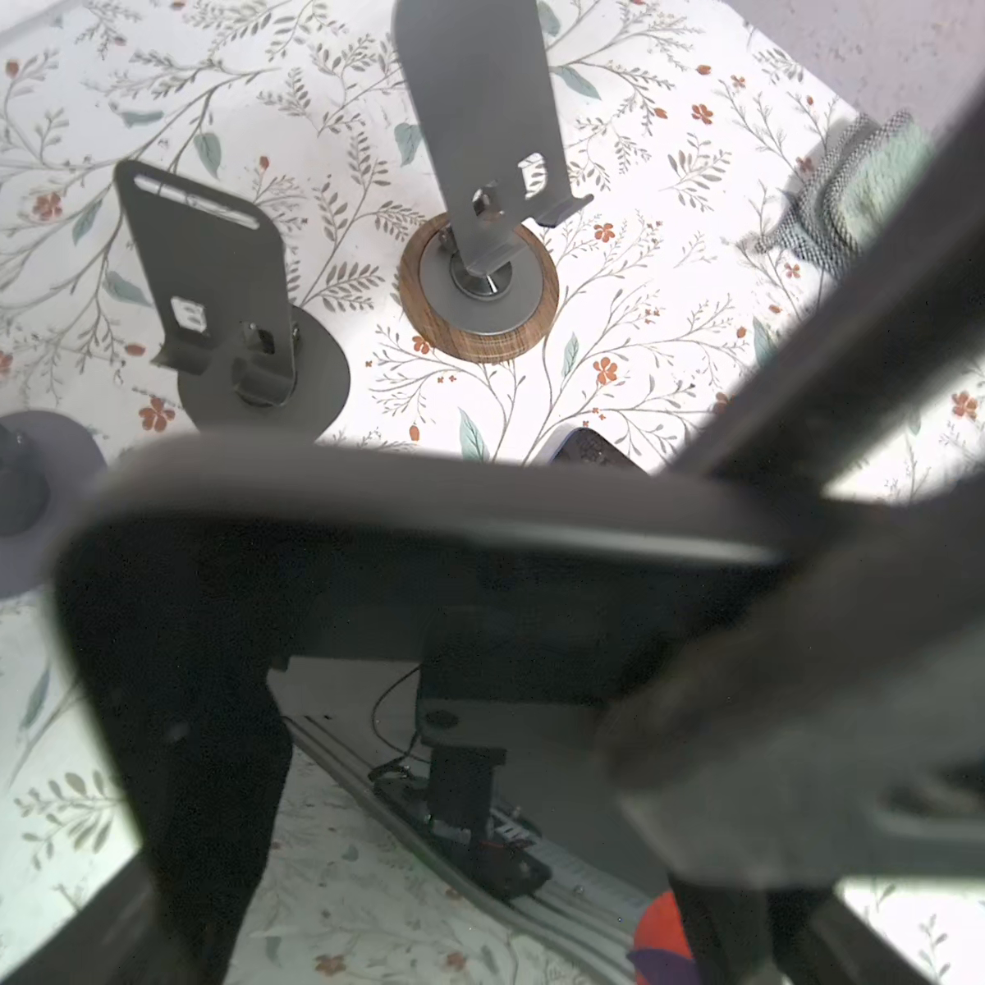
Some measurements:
Q: Turning the picture 90 degrees anticlockwise into portrait, which half would hold the empty grey phone stand near x=232, y=298, the bottom or top?
a) bottom
b) top
A: a
Q: Is the claim 'the cloth near x=860, y=189 is not on the right side of the photo' correct?
a) no
b) yes
A: a
Q: Suppose you stand behind the camera facing the same way. Which shoulder, right or left, is the cloth near x=860, y=189 closer to?
a) right
b) left
A: a
